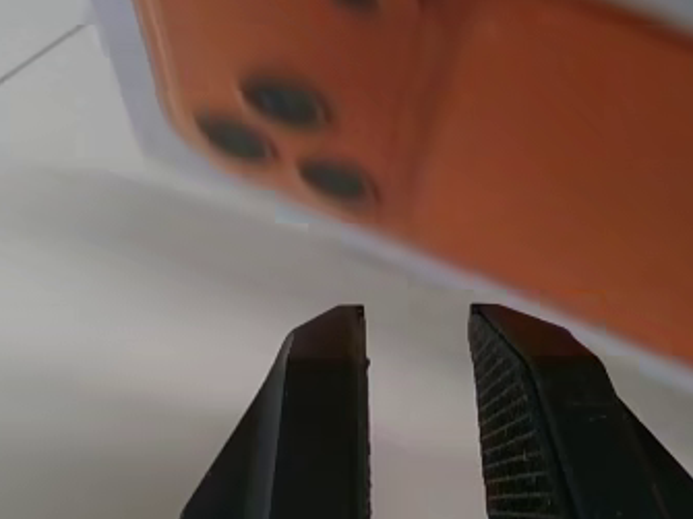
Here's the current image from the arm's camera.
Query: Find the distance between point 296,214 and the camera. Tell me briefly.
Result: Seen from the camera, point 296,214 lies at a depth of 15.0 cm.
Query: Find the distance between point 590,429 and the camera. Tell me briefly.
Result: Seen from the camera, point 590,429 lies at a depth of 6.8 cm.
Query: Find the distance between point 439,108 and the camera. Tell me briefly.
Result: Seen from the camera, point 439,108 lies at a depth of 10.7 cm.
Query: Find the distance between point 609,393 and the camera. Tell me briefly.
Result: Seen from the camera, point 609,393 lies at a depth of 7.3 cm.
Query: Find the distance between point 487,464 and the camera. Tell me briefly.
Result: Seen from the camera, point 487,464 lies at a depth of 8.3 cm.
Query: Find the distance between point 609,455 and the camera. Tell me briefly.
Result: Seen from the camera, point 609,455 lies at a depth of 6.6 cm.
